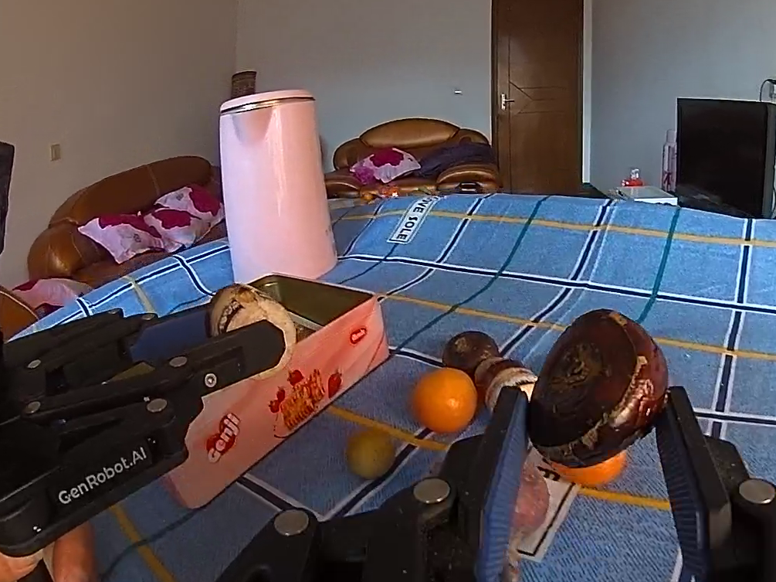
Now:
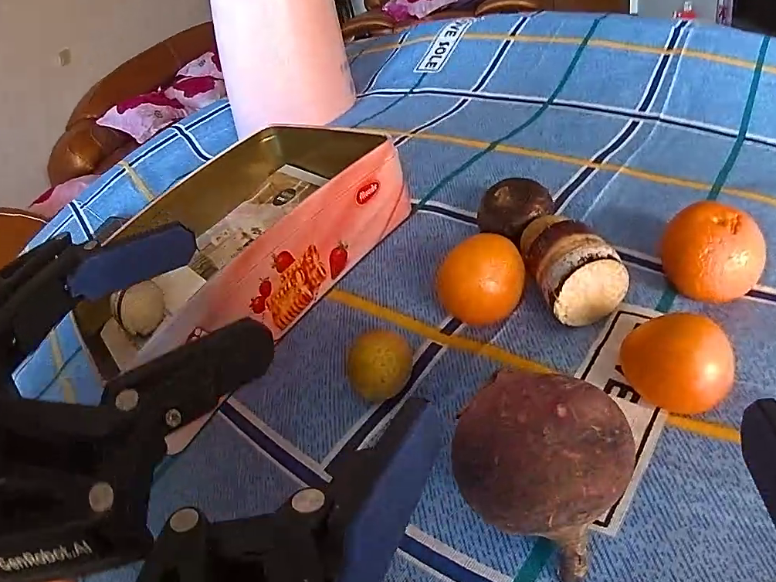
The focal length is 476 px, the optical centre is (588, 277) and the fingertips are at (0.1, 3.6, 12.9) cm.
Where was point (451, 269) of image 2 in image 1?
[422, 391]
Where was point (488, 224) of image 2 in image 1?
[450, 363]
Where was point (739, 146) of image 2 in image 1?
[651, 303]
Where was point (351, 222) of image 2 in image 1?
[345, 356]
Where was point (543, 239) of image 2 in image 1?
[489, 372]
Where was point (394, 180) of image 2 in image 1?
[377, 329]
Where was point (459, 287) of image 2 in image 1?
[429, 403]
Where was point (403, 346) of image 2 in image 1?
[387, 444]
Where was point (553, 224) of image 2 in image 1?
[497, 362]
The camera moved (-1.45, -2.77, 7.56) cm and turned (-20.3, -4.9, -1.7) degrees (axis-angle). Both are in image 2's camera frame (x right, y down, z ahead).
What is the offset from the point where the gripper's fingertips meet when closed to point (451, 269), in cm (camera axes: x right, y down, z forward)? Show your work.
Match in image 1: (422, 391)
Lens distortion: too large to triangulate
Estimated depth ~ 18.5 cm
Right of the camera ~ -5.5 cm
Down from the camera ~ -0.3 cm
From the fingertips = (right, down, depth) - fingertips = (-5.5, -0.3, 18.5) - (0.1, 3.6, 12.9) = (-5.6, -3.9, 5.6) cm
Is that point where the fingertips would close? no
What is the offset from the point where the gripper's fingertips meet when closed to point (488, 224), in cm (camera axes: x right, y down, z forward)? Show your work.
Match in image 1: (450, 363)
Lens distortion: too large to triangulate
Estimated depth ~ 22.9 cm
Right of the camera = (x - centre x) * depth / focal length = (488 - 588) * 22.9 / 476 = -4.8 cm
Down from the camera = (y - centre y) * depth / focal length = (224 - 277) * 22.9 / 476 = -2.5 cm
From the fingertips = (right, down, depth) - fingertips = (-4.8, -2.5, 22.9) - (0.1, 3.6, 12.9) = (-4.9, -6.1, 10.0) cm
Is that point where the fingertips would close? no
